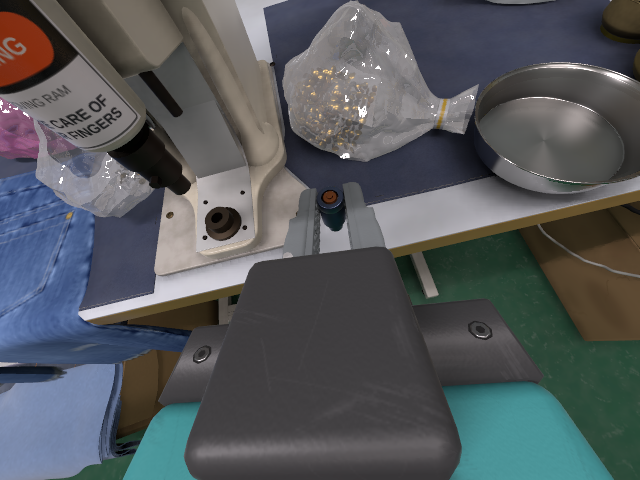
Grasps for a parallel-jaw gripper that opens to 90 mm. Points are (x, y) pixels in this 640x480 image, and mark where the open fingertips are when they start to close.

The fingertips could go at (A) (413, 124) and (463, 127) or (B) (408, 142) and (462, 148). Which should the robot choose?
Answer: A

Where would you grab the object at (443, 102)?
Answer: [[422, 125], [452, 126]]

